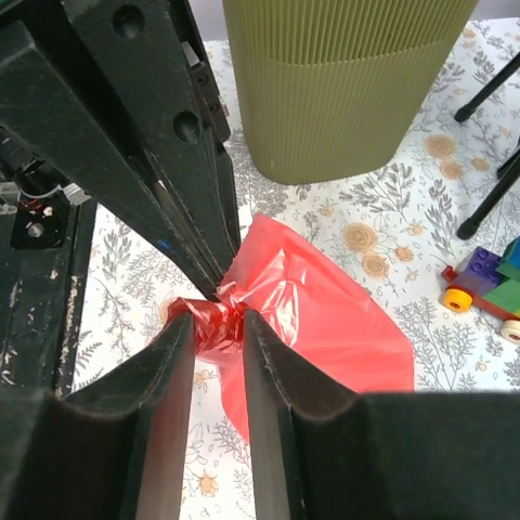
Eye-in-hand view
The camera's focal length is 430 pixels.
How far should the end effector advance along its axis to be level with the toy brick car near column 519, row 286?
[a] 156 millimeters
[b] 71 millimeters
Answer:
a
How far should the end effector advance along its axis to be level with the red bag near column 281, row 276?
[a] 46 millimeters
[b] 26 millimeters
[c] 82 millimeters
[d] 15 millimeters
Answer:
d
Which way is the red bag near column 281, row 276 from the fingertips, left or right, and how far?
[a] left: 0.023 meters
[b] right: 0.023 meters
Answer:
b
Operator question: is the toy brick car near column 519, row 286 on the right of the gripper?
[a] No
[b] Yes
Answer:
b
